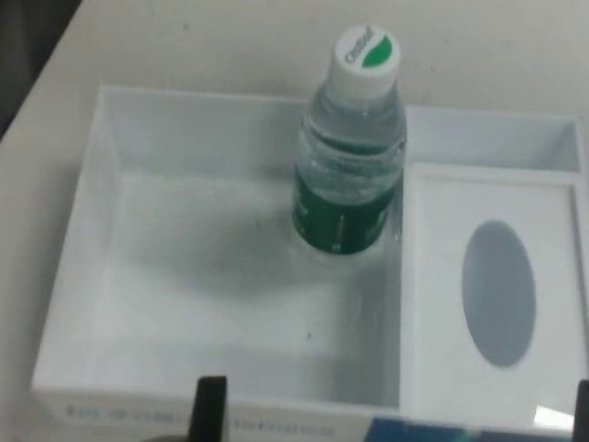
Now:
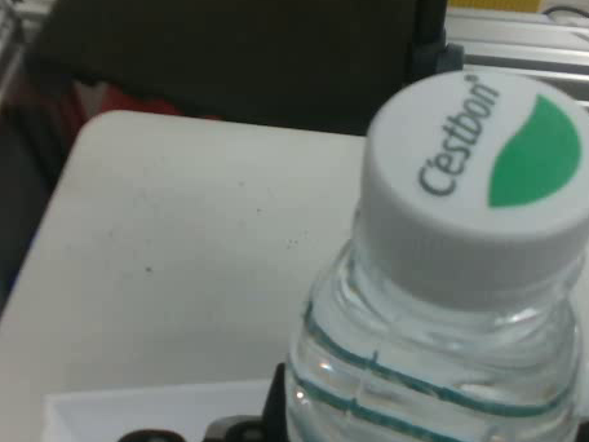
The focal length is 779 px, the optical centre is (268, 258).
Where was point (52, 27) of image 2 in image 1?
out of view
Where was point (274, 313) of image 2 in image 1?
[282, 66]
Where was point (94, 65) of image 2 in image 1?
out of view
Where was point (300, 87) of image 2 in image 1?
out of view
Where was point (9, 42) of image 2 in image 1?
out of view
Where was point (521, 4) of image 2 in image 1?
out of view
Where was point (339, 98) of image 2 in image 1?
out of view
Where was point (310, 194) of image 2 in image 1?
out of view
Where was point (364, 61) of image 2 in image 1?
out of view
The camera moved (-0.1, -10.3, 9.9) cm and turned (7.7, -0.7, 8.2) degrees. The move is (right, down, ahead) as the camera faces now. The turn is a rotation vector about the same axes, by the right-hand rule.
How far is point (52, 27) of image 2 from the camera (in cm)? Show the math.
Match in image 1: out of view, so can't triangulate
Depth ≈ 76.7 cm
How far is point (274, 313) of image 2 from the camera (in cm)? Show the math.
Match in image 1: (282, 66)
Lens distortion: small
Without the rotation = (282, 66) rotated by (-7.7, 0.7, -8.2) degrees = (272, 173)
Disparity in y = 173 − 313 = -140 px
Pixels from centre = 173 − 258 = -85 px
Depth = (focal length × move down − pixels from centre × move ahead) / disparity = (779 × (-10.3) − (-85) × 9.9) / (-140) = (-8023.7 − (-841.5)) / (-140) = -7182.2 / (-140) = 51.3 cm
